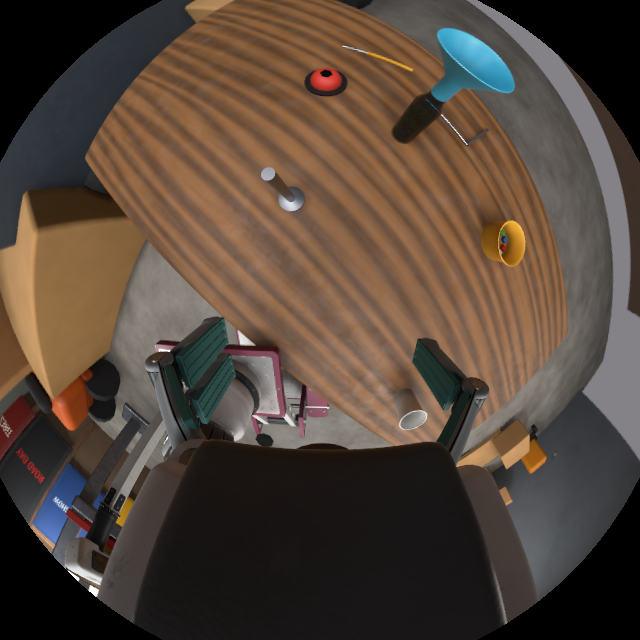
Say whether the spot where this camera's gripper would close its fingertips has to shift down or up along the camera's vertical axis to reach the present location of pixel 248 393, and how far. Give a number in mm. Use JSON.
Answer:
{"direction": "down", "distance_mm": 136}

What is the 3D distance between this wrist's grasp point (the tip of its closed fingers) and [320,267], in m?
0.310

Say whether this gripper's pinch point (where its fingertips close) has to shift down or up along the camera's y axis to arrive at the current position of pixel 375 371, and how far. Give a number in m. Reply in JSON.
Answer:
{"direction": "down", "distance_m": 0.109}

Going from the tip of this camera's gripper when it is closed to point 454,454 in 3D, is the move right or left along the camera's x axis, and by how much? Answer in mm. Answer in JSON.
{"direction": "right", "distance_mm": 44}

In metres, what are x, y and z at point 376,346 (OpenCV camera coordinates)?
(0.131, 0.061, 0.484)

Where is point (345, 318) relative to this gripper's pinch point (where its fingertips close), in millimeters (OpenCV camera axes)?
(53, -22, 326)

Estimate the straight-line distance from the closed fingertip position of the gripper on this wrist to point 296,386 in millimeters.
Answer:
1244

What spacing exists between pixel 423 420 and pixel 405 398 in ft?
0.261

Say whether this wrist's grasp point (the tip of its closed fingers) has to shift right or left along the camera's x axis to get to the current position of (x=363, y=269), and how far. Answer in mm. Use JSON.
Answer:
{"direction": "right", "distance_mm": 86}

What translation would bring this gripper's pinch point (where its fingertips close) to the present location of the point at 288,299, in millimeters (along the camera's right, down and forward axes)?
(-67, -62, 311)

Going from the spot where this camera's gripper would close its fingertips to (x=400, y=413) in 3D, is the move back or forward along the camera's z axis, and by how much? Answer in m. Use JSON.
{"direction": "forward", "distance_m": 0.348}

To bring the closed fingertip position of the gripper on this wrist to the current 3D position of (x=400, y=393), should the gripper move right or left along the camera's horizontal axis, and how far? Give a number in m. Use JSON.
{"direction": "right", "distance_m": 0.215}

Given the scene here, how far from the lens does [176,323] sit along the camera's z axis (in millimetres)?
1407

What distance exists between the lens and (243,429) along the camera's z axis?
37.1cm

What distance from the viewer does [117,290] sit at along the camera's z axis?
1158 millimetres

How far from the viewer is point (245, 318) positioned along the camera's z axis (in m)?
0.460

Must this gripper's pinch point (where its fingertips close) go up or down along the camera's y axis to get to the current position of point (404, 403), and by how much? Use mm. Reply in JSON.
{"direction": "down", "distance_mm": 193}

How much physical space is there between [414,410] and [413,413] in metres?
0.076

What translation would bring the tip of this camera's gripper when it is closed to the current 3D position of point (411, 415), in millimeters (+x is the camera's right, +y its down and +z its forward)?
(247, 241, 377)

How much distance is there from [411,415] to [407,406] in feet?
0.208
